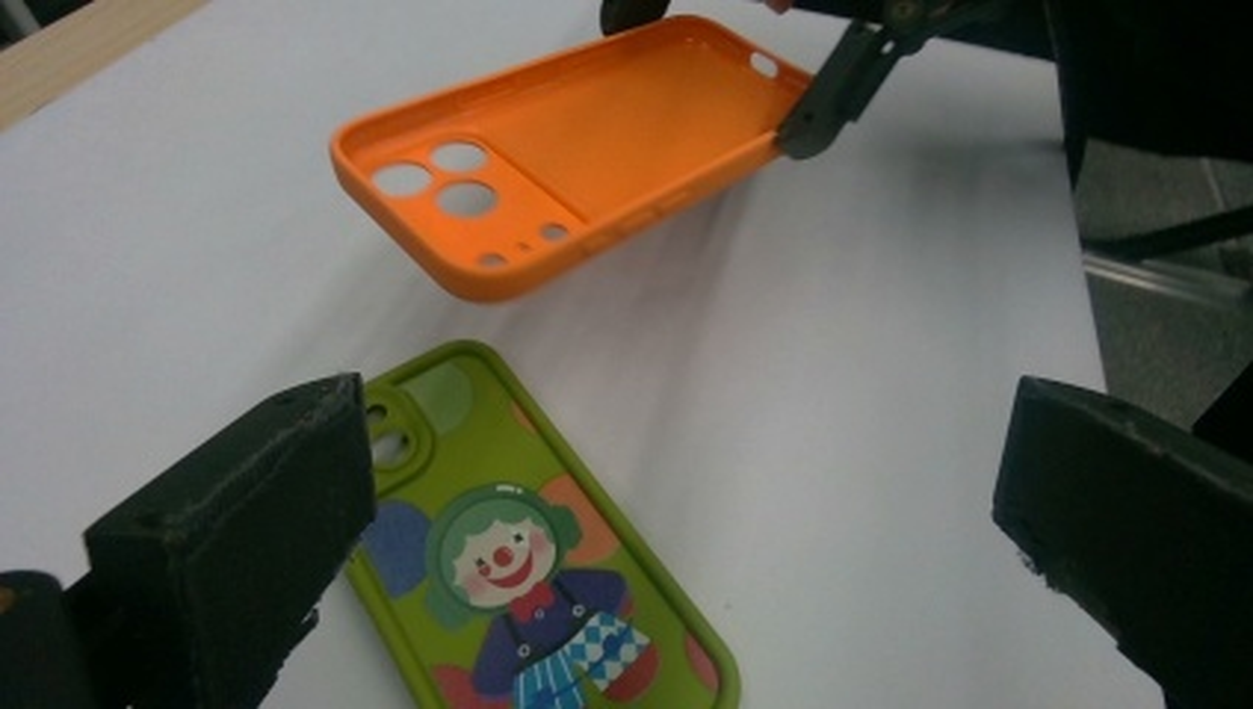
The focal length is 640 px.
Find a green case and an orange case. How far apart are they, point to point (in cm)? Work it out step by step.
Green case: at (533, 612), depth ≈ 18.0 cm
Orange case: at (518, 169), depth ≈ 18.7 cm
Gap in the image plane ≈ 12.7 cm
Depth gap = 18.7 - 18.0 = 0.7 cm
Distance = √(gap in the image plane² + depth gap²) = √(12.7² + 0.7²) = 12.7 cm
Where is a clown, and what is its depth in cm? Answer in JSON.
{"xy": [562, 642], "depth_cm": 17.6}
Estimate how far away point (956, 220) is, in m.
0.32
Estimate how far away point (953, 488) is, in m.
0.23
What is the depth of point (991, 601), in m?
0.20
